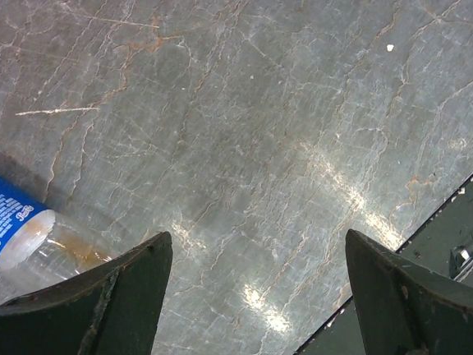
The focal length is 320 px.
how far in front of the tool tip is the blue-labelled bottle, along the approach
2.7 inches
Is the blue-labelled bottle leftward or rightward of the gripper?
left
